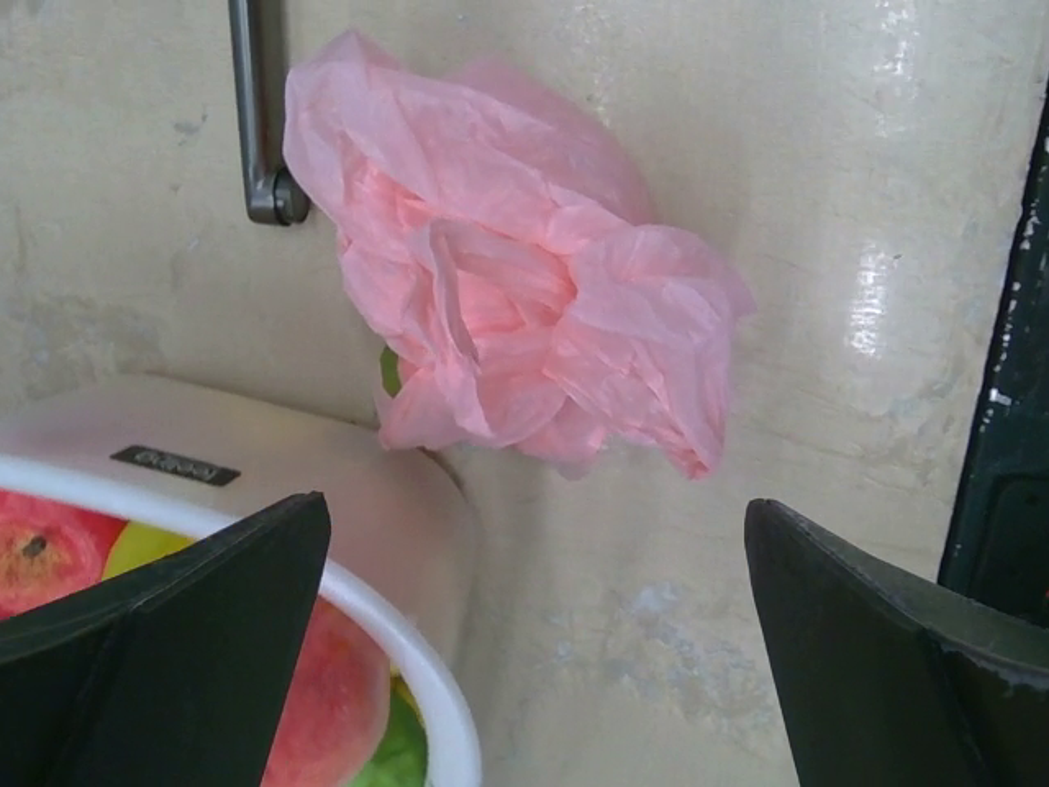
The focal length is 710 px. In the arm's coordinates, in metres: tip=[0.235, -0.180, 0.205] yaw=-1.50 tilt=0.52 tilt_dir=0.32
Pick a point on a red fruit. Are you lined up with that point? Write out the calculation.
Red fruit: at (17, 548)
Where the gripper would land: (581, 388)
Error right in the image: about -0.200 m
Error up in the image: about -0.064 m
Image right, in the arm's axes = (cos(yaw), sin(yaw)) = (cos(-1.50), sin(-1.50)) = (0.071, -0.997)
Image up, in the arm's axes = (-sin(yaw), cos(yaw)) = (0.997, 0.071)
Move = error right * image right + error up * image up = -0.200 * (0.071, -0.997) + (-0.064) * (0.997, 0.071) = (-0.078, 0.195) m
Goal = tip + move = (0.235, -0.180) + (-0.078, 0.195) = (0.157, 0.015) m
Distance to move = sqrt((-0.078)^2 + 0.195^2) = 0.210 m
Lined up (within 0.02 m)? 0.210 >= 0.02, so no
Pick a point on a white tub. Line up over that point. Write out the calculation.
White tub: at (399, 569)
Where the gripper would land: (581, 388)
Error right in the image: about -0.065 m
Error up in the image: about -0.072 m
Image right, in the arm's axes = (cos(yaw), sin(yaw)) = (cos(-1.50), sin(-1.50)) = (0.071, -0.997)
Image up, in the arm's axes = (-sin(yaw), cos(yaw)) = (0.997, 0.071)
Move = error right * image right + error up * image up = -0.065 * (0.071, -0.997) + (-0.072) * (0.997, 0.071) = (-0.076, 0.060) m
Goal = tip + move = (0.235, -0.180) + (-0.076, 0.060) = (0.159, -0.120) m
Distance to move = sqrt((-0.076)^2 + 0.060^2) = 0.097 m
Lined up before the move (within 0.02 m)? 0.097 >= 0.02, so no
